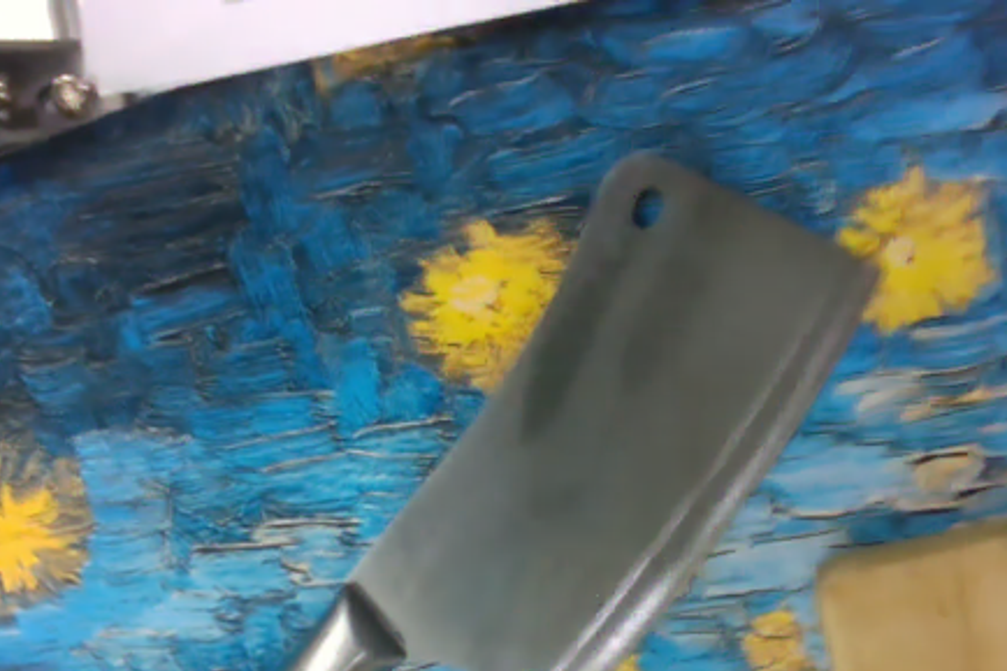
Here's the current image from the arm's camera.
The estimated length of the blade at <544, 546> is 164 mm.
